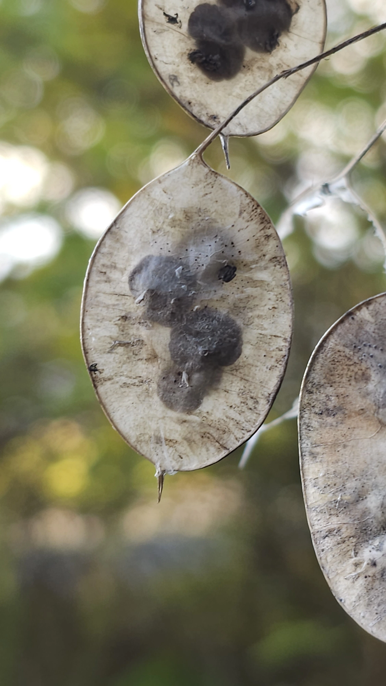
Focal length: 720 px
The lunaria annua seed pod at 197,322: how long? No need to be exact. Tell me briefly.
Best guess, 4 cm.
